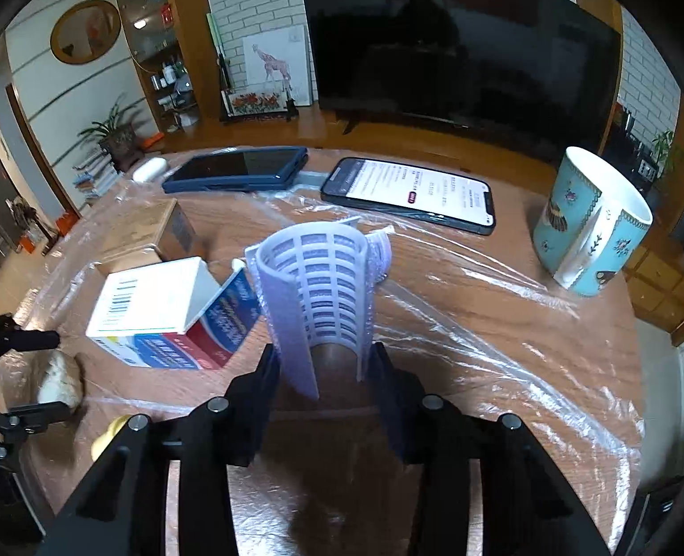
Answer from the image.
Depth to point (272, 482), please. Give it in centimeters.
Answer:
Somewhere near 10.0 centimeters.
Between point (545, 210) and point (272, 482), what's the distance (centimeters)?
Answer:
Roughly 24.8 centimeters.
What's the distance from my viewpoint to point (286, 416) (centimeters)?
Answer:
Roughly 12.2 centimeters from the viewpoint.
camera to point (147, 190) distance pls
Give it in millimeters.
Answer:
The camera is 278 millimeters from point (147, 190).
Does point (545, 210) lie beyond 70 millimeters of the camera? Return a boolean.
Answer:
true
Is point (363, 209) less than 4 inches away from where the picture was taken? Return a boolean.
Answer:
false
